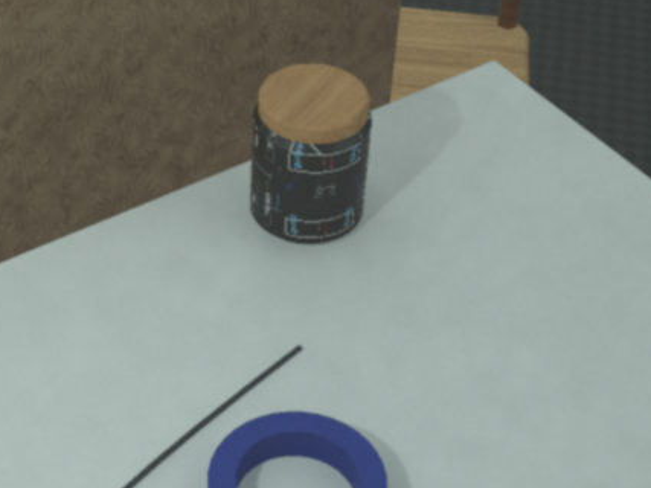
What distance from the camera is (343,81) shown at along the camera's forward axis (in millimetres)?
1136

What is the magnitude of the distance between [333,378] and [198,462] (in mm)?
116

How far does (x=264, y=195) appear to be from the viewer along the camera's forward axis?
1148 millimetres

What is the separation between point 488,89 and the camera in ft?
4.348

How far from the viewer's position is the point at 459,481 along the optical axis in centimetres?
101.2

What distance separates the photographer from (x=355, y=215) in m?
1.168

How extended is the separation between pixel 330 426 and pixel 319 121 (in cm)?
22.1

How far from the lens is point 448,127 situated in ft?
4.211

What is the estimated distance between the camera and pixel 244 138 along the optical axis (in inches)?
56.49

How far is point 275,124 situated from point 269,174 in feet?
0.144

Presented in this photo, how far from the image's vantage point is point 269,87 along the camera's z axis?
1.125 meters

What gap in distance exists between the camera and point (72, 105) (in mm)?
1282

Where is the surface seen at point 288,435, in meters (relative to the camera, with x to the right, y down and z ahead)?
(-0.023, 0.121, 1.004)

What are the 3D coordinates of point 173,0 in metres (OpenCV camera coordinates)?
(-0.123, -0.197, 1.283)

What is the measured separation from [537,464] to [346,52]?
54.4 centimetres

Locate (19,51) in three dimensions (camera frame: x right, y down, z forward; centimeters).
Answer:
(-23.5, -14.8, 121.5)
